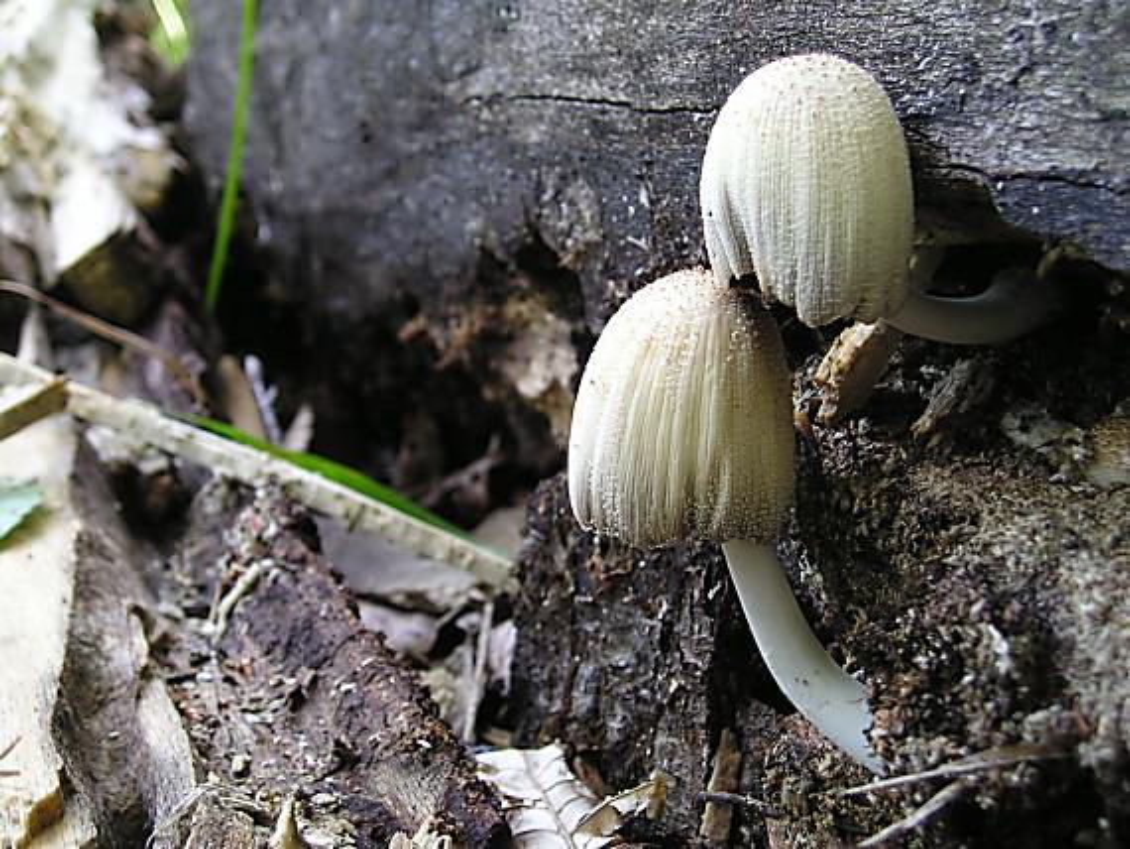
<question>What's the end-to-end length of the small stick located at (960, 768)? Reply in plain English.</question>
<answer>It measures roughly 1.8 cm.</answer>
<question>length the mushroom located at (708, 467) please
Reply in plain English.</question>
<answer>Approximately 4.4 cm.</answer>
<question>need width of the mushroom located at (708, 467)
Reply in plain English.</question>
<answer>Roughly 1.9 cm.</answer>
<question>For my lab report, what is the width of the mushroom stem located at (799, 651)? Reply in plain English.</question>
<answer>Somewhere near 0.5 cm.</answer>
